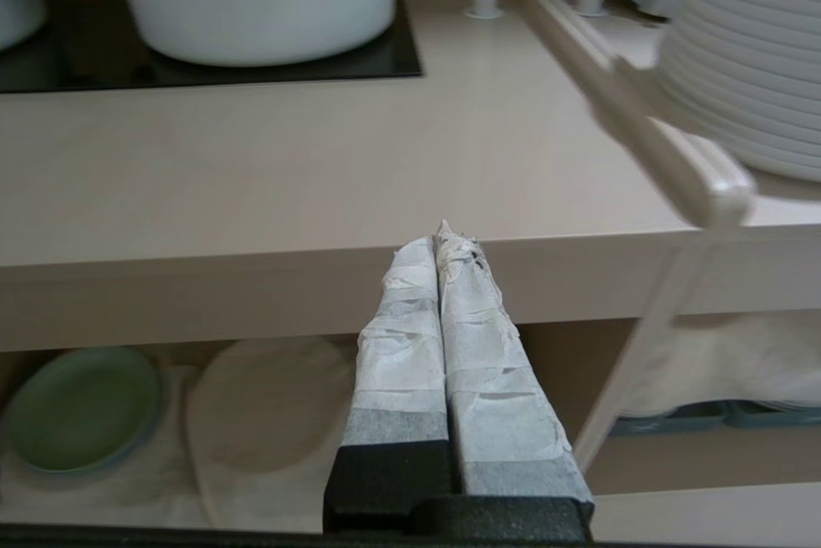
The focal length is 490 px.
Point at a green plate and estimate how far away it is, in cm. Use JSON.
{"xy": [84, 408], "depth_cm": 69.8}
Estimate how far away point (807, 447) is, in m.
0.71
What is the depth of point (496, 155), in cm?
39.2
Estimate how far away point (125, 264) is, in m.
0.31
